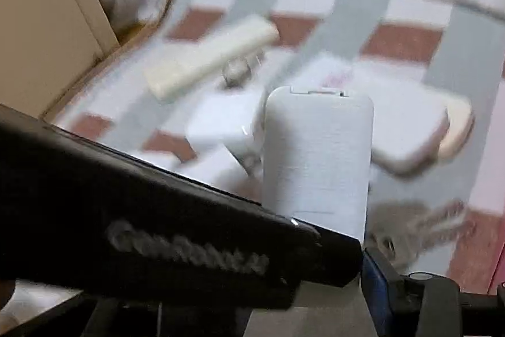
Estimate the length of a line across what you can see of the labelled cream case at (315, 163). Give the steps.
Physical span ≈ 3.4 cm
Edge pixels: (263, 160), (370, 167)
Span in the image = sqrt((370 - 263)^2 + (167 - 160)^2) = 107 px
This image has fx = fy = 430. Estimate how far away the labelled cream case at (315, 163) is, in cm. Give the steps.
Distance from the camera = focal length * physical span / span in the image = 430 * 3.4 / 107 = 13.7 cm
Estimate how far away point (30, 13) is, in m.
0.398
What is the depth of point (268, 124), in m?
0.137
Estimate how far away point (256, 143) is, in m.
0.307
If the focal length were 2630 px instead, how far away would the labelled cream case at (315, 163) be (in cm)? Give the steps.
Distance from the camera = focal length * physical span / span in the image = 2630 * 3.4 / 107 = 83.6 cm
